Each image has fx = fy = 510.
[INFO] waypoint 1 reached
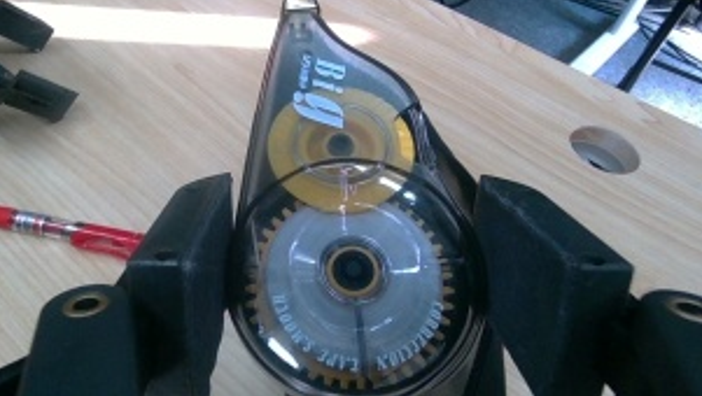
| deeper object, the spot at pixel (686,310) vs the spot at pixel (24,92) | The spot at pixel (24,92) |
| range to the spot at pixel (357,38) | 43.7 centimeters |
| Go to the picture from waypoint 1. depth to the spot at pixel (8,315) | 23.3 centimeters |
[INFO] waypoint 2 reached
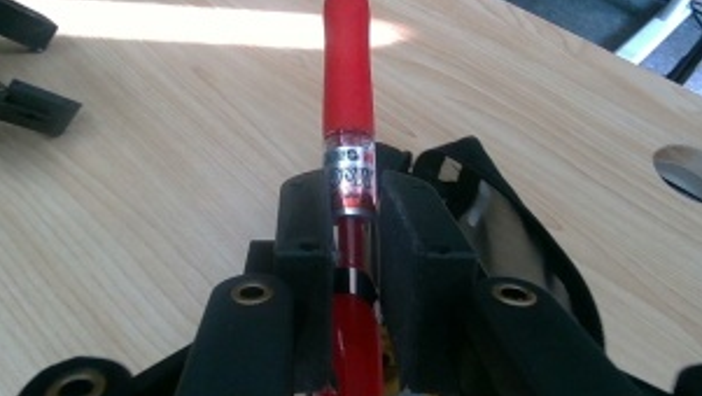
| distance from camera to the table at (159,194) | 26.5 centimeters |
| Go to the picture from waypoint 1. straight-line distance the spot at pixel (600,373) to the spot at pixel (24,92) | 32.7 centimeters |
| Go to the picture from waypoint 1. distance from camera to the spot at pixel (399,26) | 46.1 centimeters |
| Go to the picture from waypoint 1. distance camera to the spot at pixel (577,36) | 172.9 centimeters |
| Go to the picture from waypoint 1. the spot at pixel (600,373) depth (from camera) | 7.6 centimeters |
